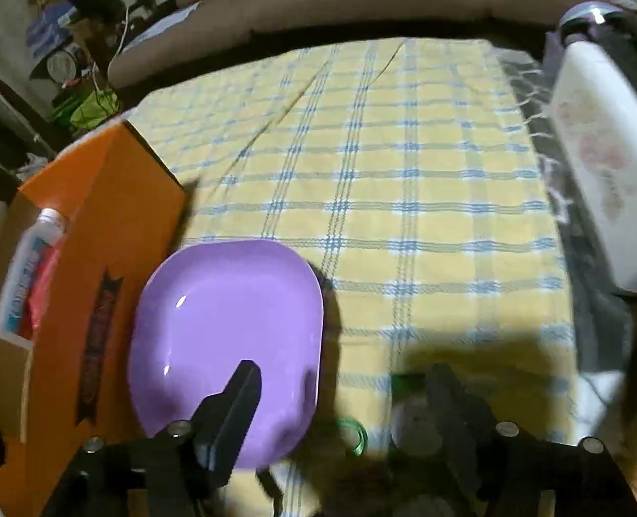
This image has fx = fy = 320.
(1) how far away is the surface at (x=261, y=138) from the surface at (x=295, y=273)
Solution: 0.155 m
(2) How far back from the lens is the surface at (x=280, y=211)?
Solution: 0.223 m
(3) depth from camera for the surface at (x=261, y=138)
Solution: 0.269 m
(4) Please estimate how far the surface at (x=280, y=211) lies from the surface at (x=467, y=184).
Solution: 0.131 m
